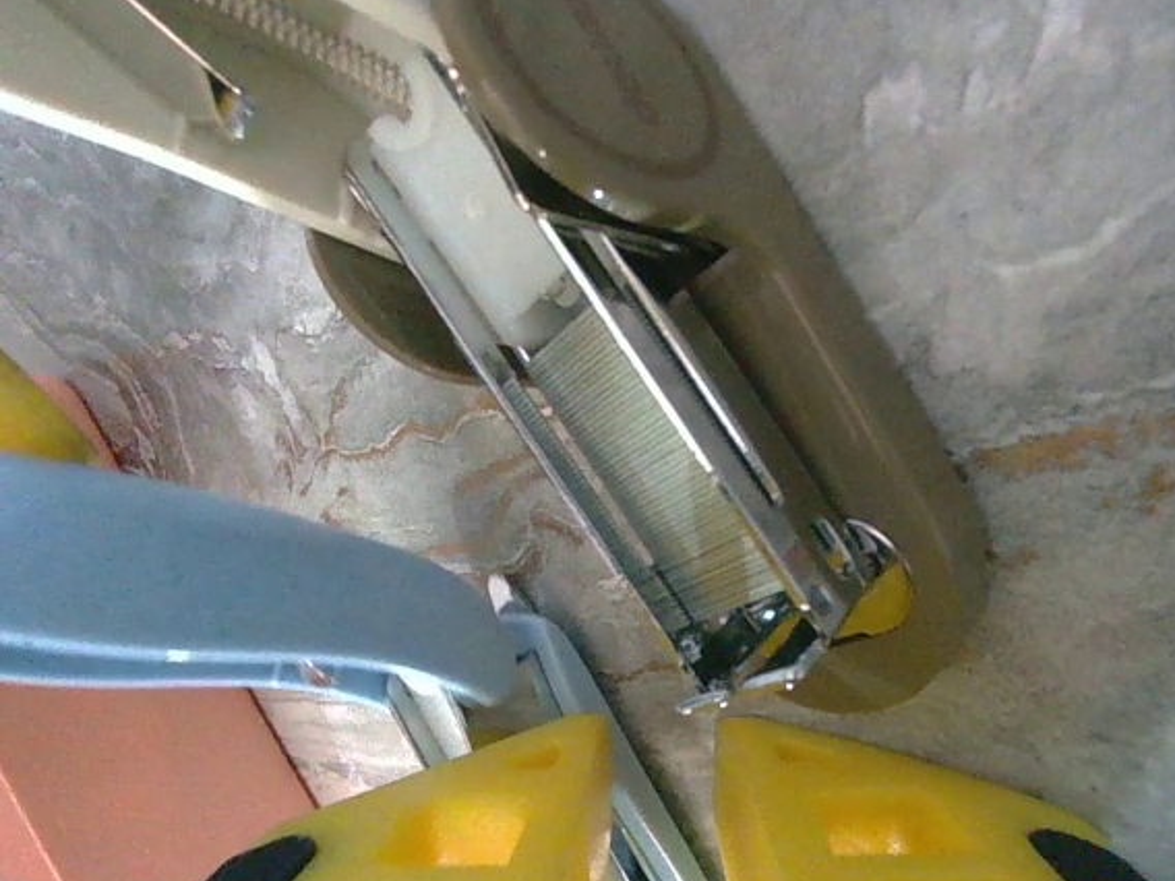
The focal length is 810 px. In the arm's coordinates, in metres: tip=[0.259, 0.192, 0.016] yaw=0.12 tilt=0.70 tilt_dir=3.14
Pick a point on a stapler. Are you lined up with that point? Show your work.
Stapler: at (207, 588)
Spot straight below the gripper: (690, 734)
Error right in the image ≈ -0.016 m
Error up in the image ≈ 0.033 m
Image right, in the arm's axes = (cos(yaw), sin(yaw)) = (cos(0.12), sin(0.12)) = (0.993, 0.120)
Image up, in the arm's axes = (-sin(yaw), cos(yaw)) = (-0.120, 0.993)
Move = error right * image right + error up * image up = -0.016 * (0.993, 0.120) + 0.033 * (-0.120, 0.993) = (-0.020, 0.031) m
Goal = tip + move = (0.259, 0.192) + (-0.020, 0.031) = (0.239, 0.223) m
Distance to move = sqrt((-0.020)^2 + 0.031^2) = 0.037 m
Lined up (within 0.02 m)? 0.037 >= 0.02, so no
